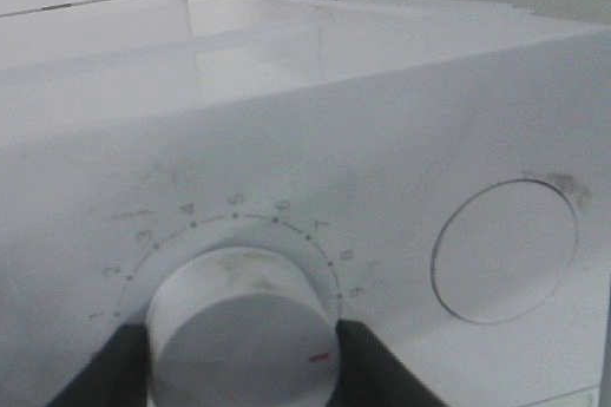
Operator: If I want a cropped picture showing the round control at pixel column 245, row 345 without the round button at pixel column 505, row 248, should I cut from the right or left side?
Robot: Right
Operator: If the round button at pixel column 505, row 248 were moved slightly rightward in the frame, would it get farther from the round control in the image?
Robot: Yes
